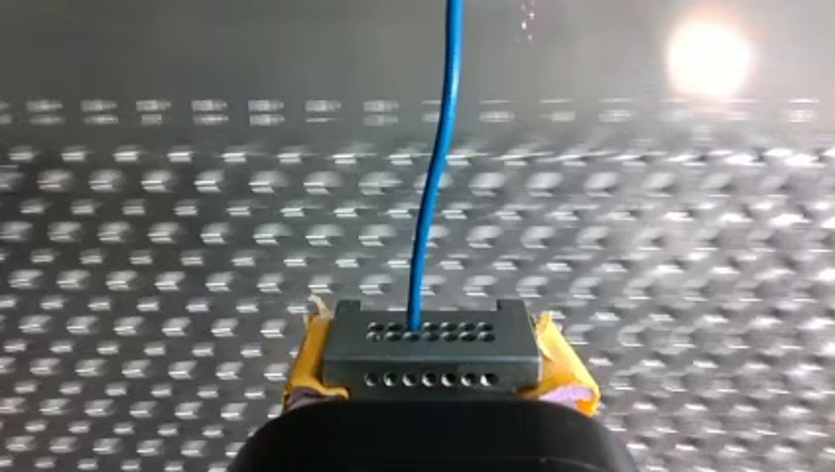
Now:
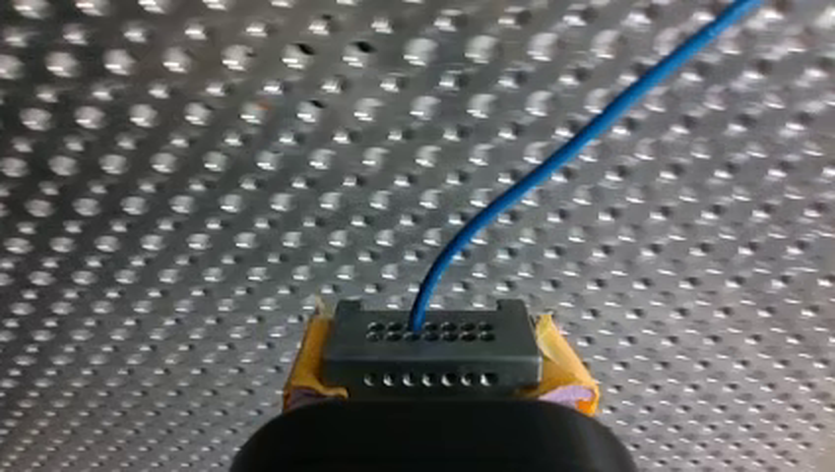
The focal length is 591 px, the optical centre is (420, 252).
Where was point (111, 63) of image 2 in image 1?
out of view
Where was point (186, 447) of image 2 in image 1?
out of view
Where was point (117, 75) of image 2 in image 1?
out of view
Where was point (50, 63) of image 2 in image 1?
out of view
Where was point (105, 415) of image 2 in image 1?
out of view
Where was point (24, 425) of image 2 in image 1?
out of view
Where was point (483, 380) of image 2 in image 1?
moved
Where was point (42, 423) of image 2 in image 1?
out of view
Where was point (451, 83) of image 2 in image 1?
out of view
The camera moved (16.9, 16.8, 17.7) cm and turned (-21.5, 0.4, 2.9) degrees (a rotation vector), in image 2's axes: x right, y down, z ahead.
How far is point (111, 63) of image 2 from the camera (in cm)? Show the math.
Match in image 1: out of view, so can't triangulate
Estimated depth ≈ 20.1 cm
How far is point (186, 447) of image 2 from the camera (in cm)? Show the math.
Match in image 1: out of view, so can't triangulate
Estimated depth ≈ 37.1 cm
